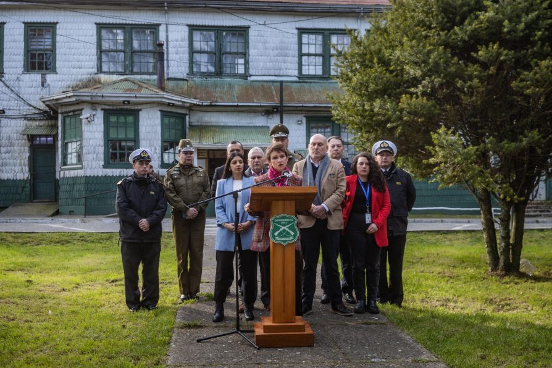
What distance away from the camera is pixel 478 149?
30.6ft

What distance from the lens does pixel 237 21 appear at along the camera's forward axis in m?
22.4

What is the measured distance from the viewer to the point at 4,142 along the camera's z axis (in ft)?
70.5

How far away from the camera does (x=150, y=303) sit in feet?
24.2

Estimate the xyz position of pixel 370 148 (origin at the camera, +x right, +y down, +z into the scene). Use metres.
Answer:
(1.74, -0.66, 11.03)

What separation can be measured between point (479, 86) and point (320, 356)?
5515 mm

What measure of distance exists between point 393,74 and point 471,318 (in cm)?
473

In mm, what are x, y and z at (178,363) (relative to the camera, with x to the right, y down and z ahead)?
(-839, 1538, 5125)

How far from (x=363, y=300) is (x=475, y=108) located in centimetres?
426

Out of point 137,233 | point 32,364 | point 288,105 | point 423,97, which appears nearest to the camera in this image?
point 32,364

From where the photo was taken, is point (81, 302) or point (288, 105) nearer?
point (81, 302)

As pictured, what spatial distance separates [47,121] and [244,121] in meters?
7.14

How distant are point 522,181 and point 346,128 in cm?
352

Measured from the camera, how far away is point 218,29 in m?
22.3

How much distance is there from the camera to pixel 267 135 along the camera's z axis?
21.1 meters

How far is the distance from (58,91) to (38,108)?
98 centimetres

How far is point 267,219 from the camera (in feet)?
20.9

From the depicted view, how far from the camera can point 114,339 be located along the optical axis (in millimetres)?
5859

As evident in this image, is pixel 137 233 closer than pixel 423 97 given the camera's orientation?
Yes

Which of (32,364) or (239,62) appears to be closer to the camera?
(32,364)

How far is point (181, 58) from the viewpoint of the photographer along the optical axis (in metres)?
22.0

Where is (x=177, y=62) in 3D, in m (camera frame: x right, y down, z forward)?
(-3.61, -4.47, 21.91)

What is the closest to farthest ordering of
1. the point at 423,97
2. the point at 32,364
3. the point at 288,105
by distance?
the point at 32,364, the point at 423,97, the point at 288,105
